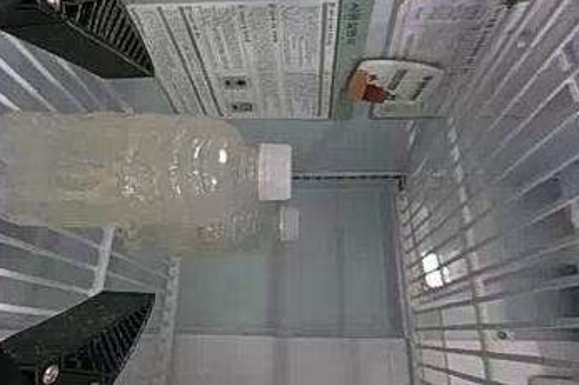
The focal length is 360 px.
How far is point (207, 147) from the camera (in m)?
0.18
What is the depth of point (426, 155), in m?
0.36
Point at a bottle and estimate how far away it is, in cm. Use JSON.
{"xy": [104, 169], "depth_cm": 17.1}
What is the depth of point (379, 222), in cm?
46.8
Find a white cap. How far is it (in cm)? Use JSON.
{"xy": [276, 152], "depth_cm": 19.1}
